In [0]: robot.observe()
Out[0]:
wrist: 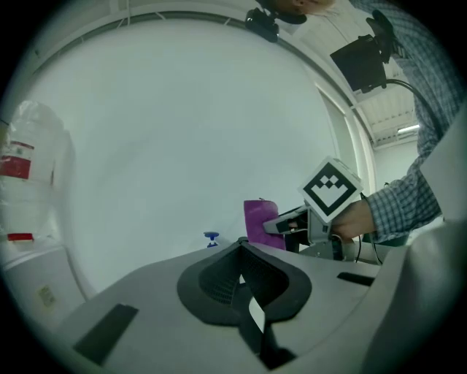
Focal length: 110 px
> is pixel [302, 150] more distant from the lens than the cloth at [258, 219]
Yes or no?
Yes.
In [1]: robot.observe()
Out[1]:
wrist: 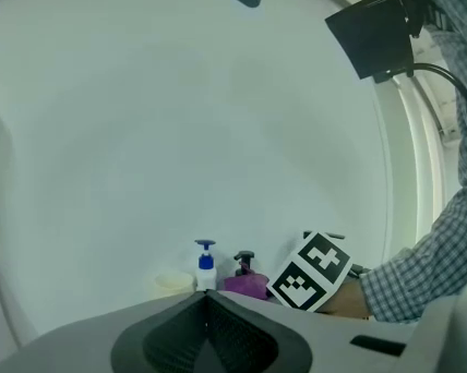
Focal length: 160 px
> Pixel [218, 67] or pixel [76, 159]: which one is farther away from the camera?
My answer is pixel [218, 67].
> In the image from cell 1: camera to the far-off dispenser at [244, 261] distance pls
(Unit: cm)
I'd estimate 36.3 cm.
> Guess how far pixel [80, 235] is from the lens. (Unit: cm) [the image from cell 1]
24.9 cm.
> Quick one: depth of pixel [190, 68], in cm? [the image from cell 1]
About 39.2 cm from the camera.
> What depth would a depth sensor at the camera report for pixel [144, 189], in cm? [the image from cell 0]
Around 26.3 cm.
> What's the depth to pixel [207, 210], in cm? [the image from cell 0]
Pixel [207, 210] sits about 31.9 cm away.
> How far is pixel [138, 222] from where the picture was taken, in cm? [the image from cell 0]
It's roughly 24.6 cm from the lens.
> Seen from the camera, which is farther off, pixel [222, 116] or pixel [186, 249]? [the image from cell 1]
Pixel [222, 116] is the farther one.
